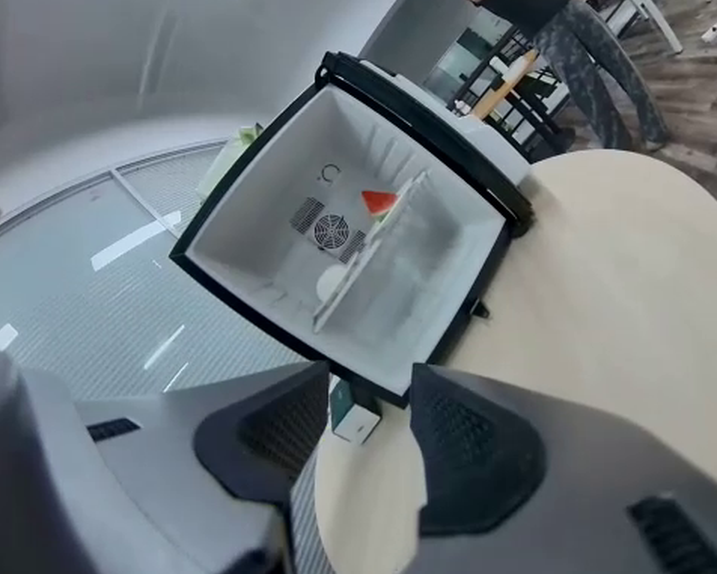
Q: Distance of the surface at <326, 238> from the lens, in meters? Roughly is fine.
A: roughly 0.53 m
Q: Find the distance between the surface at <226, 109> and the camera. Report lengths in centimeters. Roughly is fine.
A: roughly 192 cm
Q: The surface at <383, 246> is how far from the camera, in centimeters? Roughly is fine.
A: roughly 56 cm
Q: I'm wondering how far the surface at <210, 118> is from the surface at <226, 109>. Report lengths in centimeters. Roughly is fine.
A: roughly 43 cm
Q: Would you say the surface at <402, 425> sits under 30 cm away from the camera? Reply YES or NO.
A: NO
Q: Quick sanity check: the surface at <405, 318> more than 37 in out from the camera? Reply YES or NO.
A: NO
